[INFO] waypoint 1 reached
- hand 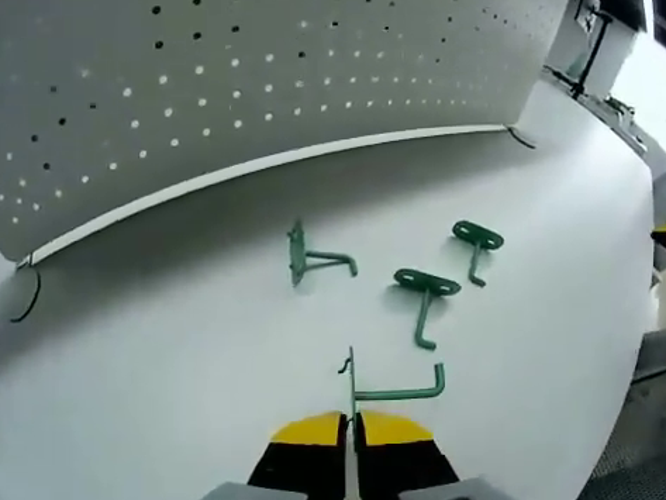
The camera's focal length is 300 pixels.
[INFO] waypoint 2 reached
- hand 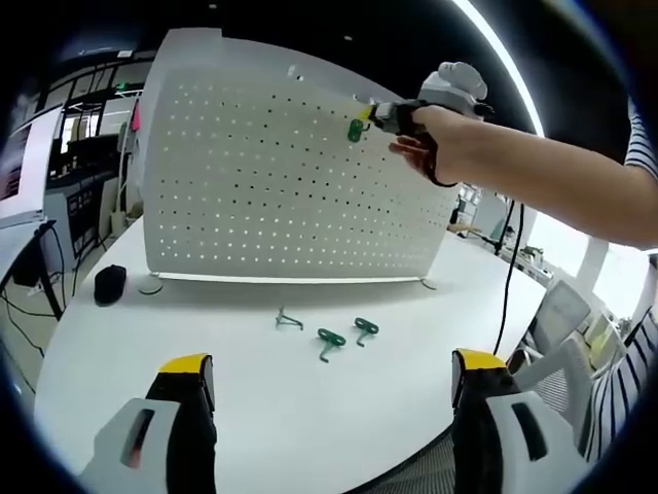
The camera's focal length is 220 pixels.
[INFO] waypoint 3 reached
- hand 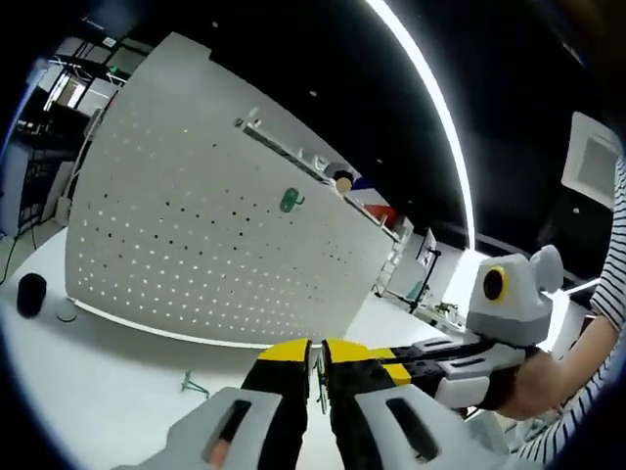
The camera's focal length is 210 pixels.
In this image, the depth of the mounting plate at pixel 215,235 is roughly 29 cm.
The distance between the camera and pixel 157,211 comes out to 23 cm.
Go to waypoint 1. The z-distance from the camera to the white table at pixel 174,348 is 15 cm.
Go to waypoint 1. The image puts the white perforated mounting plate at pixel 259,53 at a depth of 18 cm.
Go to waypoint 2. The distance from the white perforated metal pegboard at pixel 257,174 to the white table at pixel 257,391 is 31 cm.
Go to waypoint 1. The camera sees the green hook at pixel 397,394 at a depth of 15 cm.
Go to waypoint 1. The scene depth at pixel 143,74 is 14 cm.
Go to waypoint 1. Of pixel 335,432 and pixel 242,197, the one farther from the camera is pixel 242,197.
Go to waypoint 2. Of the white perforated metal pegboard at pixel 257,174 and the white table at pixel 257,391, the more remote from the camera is the white perforated metal pegboard.
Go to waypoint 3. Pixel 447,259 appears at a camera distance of 439 cm.
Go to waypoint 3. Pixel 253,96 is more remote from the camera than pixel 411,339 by 133 cm.
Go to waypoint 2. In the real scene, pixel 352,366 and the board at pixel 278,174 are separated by 32 cm, point to point.
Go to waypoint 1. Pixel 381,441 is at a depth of 7 cm.
